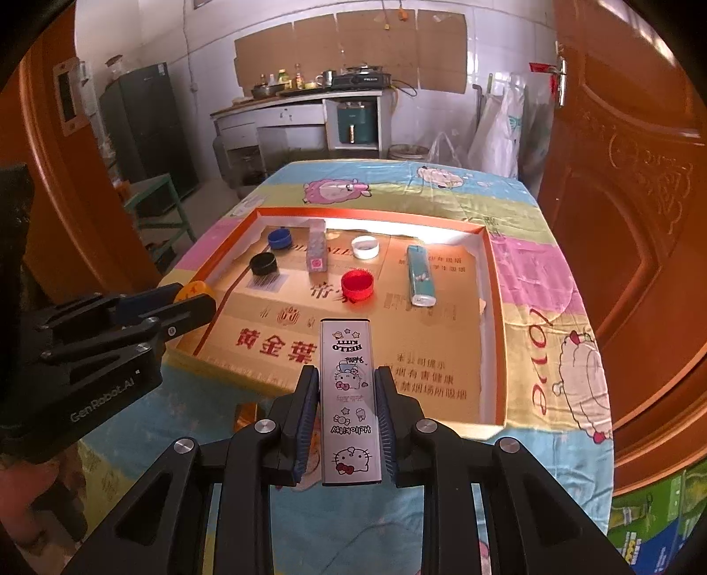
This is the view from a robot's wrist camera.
Relative to the camera, where is the white Hello Kitty lighter? Axes are x right, y down, z forward; units are m. Answer: (0.000, 0.050, 0.108)
